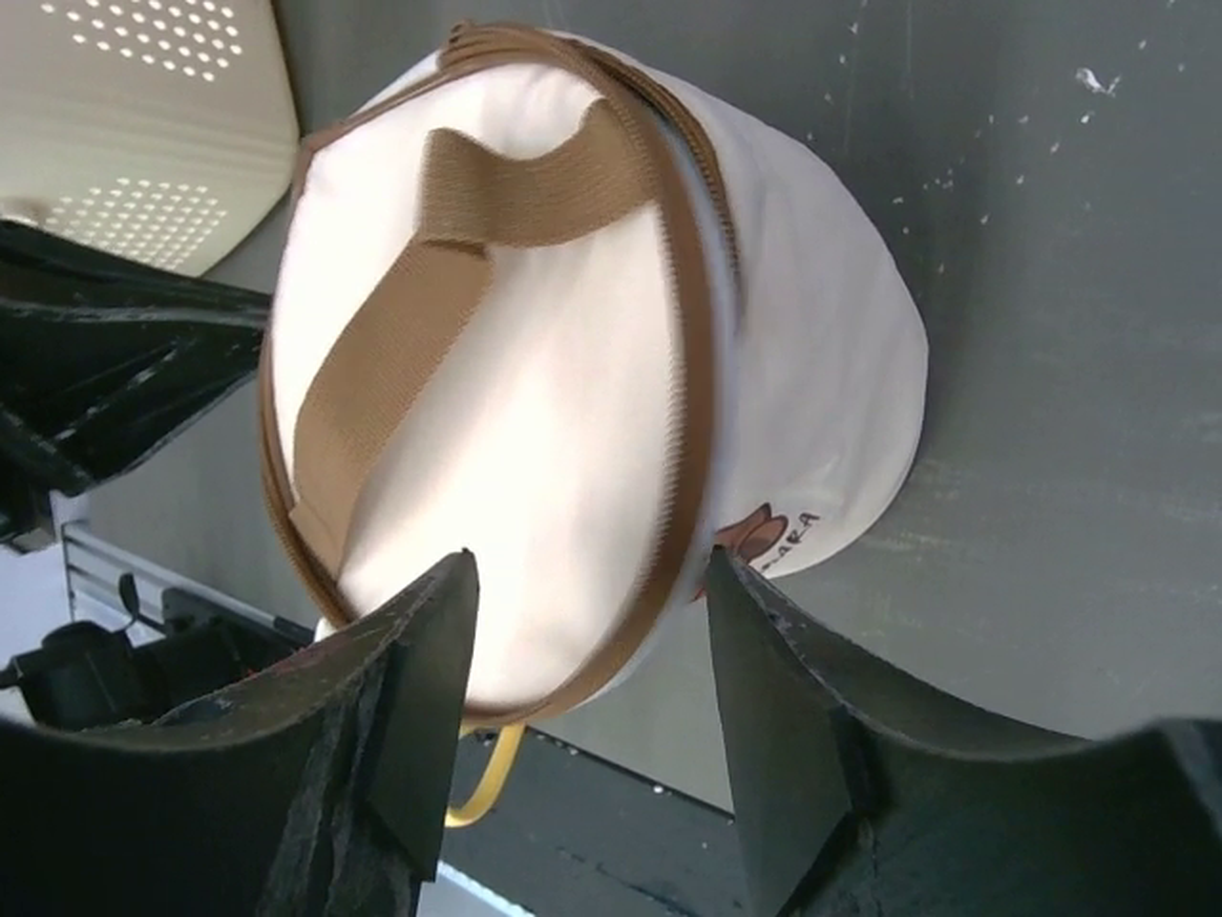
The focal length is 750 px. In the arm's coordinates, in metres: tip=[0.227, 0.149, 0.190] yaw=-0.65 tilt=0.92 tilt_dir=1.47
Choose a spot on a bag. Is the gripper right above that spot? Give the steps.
Bag: pixel (596, 335)
Going straight down, the gripper lands at: (616, 557)
Error right in the image: about -0.006 m
Error up in the image: about 0.046 m
Image right, in the arm's axes = (cos(yaw), sin(yaw)) = (cos(-0.65), sin(-0.65)) = (0.796, -0.605)
Image up, in the arm's axes = (-sin(yaw), cos(yaw)) = (0.605, 0.796)
Move = error right * image right + error up * image up = -0.006 * (0.796, -0.605) + 0.046 * (0.605, 0.796) = (0.023, 0.040) m
Target = tip + move = (0.227, 0.149) + (0.023, 0.040) = (0.250, 0.189) m
Distance to move = sqrt(0.023^2 + 0.040^2) = 0.046 m
Lined up (within 0.02 m)? 0.046 >= 0.02, so no
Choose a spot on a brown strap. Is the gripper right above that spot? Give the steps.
Brown strap: pixel (485, 199)
Going straight down, the gripper lands at: (616, 557)
Error right in the image: about -0.030 m
Error up in the image: about 0.075 m
Image right, in the arm's axes = (cos(yaw), sin(yaw)) = (cos(-0.65), sin(-0.65)) = (0.796, -0.605)
Image up, in the arm's axes = (-sin(yaw), cos(yaw)) = (0.605, 0.796)
Move = error right * image right + error up * image up = -0.030 * (0.796, -0.605) + 0.075 * (0.605, 0.796) = (0.021, 0.078) m
Target = tip + move = (0.227, 0.149) + (0.021, 0.078) = (0.248, 0.227) m
Distance to move = sqrt(0.021^2 + 0.078^2) = 0.081 m
Lined up (within 0.02 m)? 0.081 >= 0.02, so no
